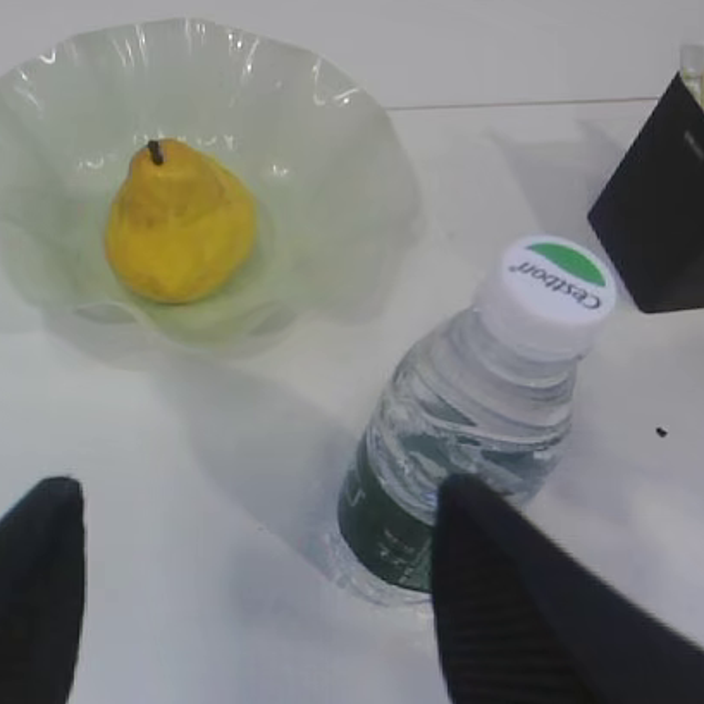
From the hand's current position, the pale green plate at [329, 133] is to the right.
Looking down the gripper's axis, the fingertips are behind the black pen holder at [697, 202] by 0.30 m.
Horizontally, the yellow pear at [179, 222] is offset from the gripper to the left.
